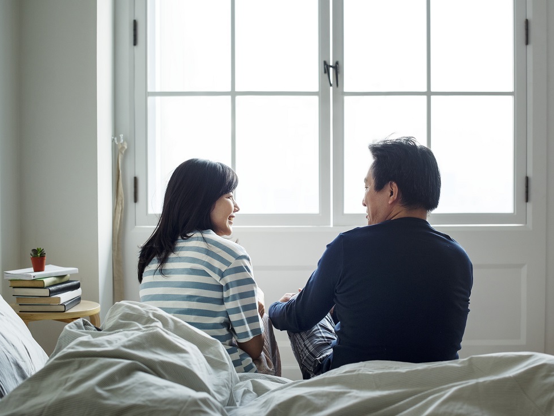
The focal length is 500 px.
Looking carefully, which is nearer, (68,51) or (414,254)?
(414,254)

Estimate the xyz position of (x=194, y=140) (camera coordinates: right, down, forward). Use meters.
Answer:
(-0.44, -0.37, 2.70)

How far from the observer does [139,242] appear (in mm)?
2649

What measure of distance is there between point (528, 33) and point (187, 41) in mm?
1833

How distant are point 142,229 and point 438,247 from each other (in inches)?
68.5

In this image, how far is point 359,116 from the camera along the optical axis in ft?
8.89

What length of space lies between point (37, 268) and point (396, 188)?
1.50m

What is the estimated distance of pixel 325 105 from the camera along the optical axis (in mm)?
2676

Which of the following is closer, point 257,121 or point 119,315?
point 119,315

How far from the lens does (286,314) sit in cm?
157

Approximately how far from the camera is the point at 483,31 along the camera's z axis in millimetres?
2723

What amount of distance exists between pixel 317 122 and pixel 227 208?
1200mm

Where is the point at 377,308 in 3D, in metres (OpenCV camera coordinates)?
(0.26, 0.26, 1.29)

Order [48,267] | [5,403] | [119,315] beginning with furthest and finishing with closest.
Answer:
[48,267], [119,315], [5,403]

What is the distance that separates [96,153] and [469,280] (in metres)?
1.81

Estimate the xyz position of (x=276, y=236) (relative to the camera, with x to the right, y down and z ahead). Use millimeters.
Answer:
(-1, 149, 2617)

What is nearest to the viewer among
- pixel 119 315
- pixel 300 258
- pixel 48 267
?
pixel 119 315

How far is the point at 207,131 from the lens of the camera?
8.84 feet

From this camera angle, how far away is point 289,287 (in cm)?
262

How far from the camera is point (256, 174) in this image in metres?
2.71

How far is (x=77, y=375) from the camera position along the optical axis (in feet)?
2.56

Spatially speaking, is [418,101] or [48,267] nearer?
[48,267]

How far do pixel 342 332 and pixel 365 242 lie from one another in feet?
0.85
